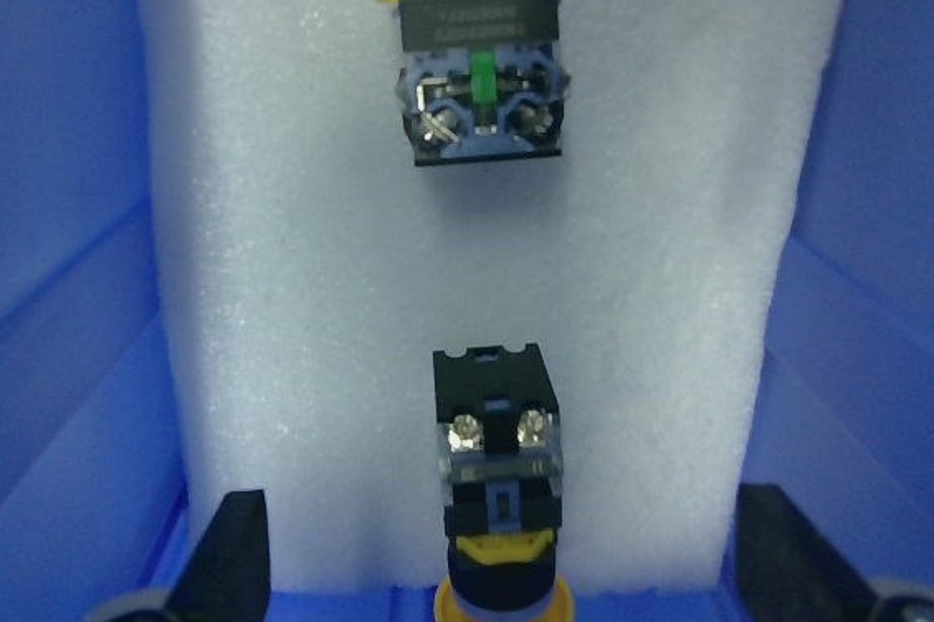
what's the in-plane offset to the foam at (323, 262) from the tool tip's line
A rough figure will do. 4 centimetres to the left and 4 centimetres up to line up with the foam.
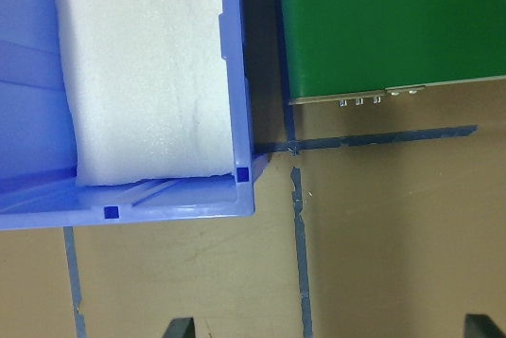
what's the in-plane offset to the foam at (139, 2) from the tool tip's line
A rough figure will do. 15 centimetres to the left and 18 centimetres up to line up with the foam.
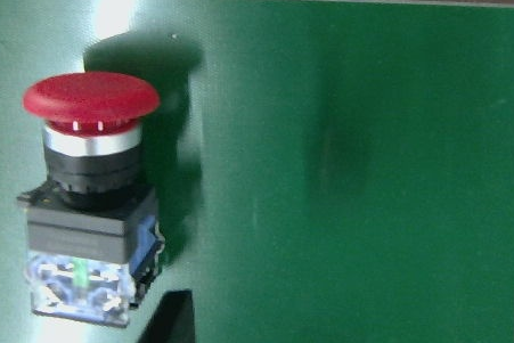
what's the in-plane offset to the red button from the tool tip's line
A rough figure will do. 8 centimetres to the left and 6 centimetres up to line up with the red button.
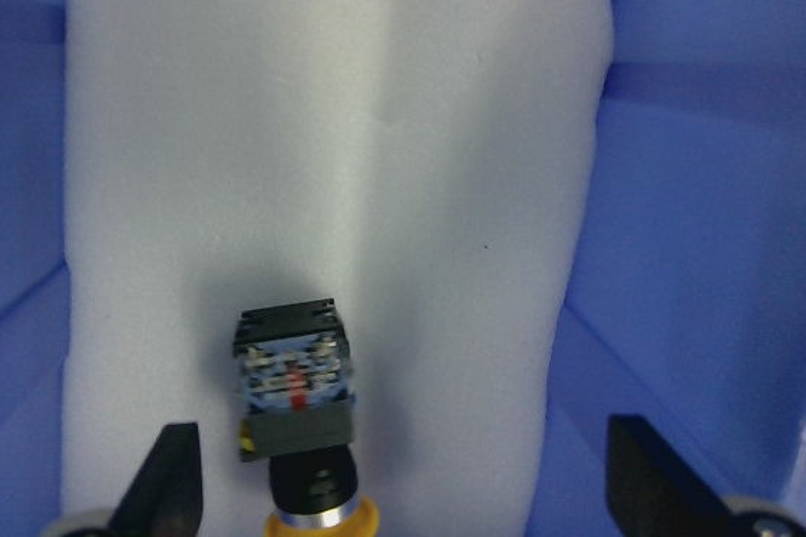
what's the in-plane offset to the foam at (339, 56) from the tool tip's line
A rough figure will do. 2 centimetres to the left and 10 centimetres up to line up with the foam.
